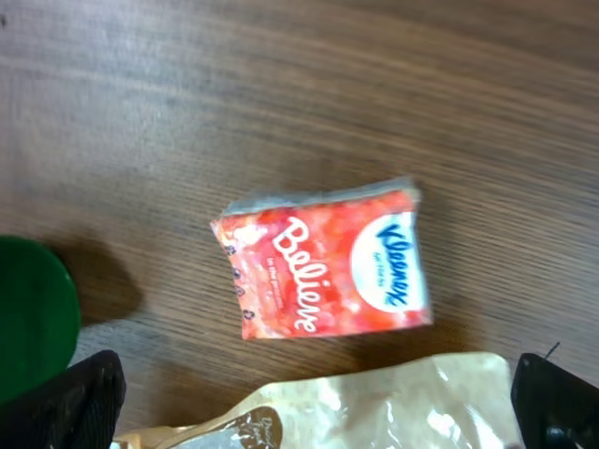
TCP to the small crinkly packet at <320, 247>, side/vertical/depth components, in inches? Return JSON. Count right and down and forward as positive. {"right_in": 0.0, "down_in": -0.3, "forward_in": 1.8}
